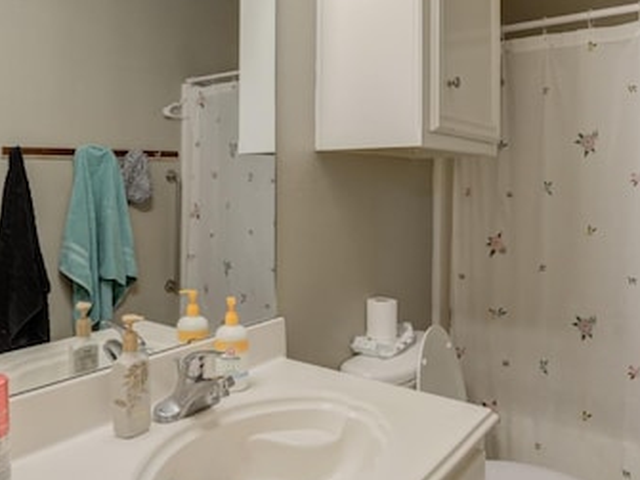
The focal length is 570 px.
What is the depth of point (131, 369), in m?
0.918
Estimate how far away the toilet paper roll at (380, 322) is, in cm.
161.2
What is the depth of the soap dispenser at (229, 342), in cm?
116.4
